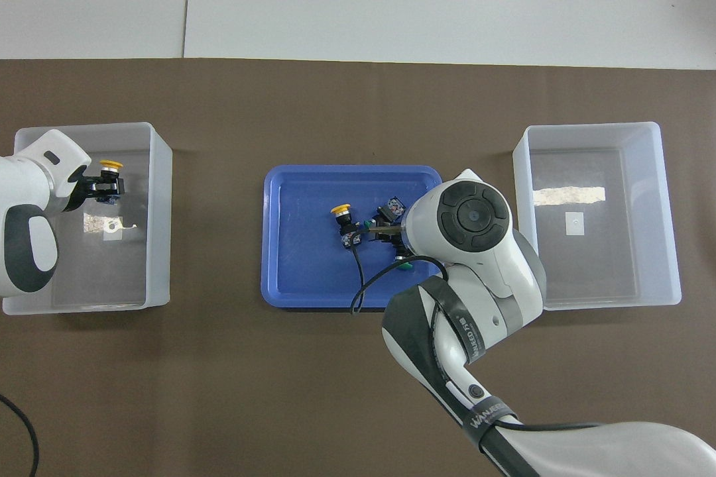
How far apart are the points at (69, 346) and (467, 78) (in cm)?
92.6
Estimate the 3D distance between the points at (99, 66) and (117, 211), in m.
0.311
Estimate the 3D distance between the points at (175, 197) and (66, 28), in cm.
44.1
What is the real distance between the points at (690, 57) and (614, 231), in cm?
40.4
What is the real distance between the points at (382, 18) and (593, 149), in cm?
50.8
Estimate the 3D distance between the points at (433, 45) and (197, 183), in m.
0.554
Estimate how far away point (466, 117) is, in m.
0.920
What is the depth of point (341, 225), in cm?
86.2
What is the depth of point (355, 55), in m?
0.934
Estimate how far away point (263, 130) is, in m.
0.906
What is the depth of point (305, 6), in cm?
94.8
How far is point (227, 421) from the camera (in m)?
0.829
